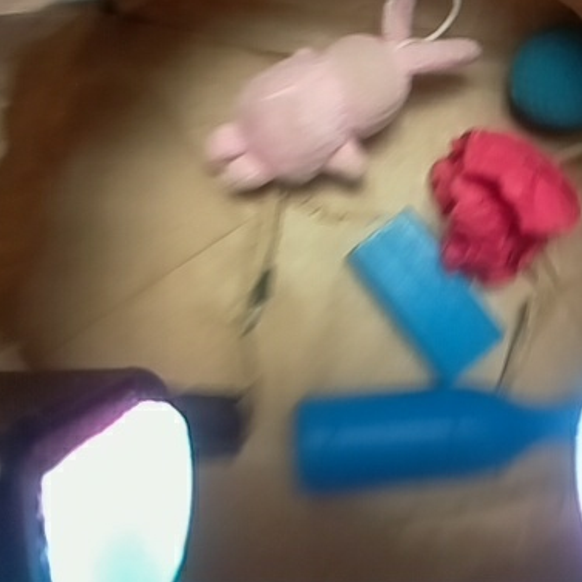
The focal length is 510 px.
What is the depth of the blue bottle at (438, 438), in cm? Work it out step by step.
Real span ≈ 2.9 cm
Edges: (435, 390), (442, 478)
Span in the image = √((442 − 435)² + (478 − 390)²) = 88 px
Depth = focal length × real span ÷ span in the image = 510 × 2.9 ÷ 88 = 16.8 cm
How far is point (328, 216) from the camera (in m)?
0.21
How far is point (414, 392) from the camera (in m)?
0.18
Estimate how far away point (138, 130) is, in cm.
20.8
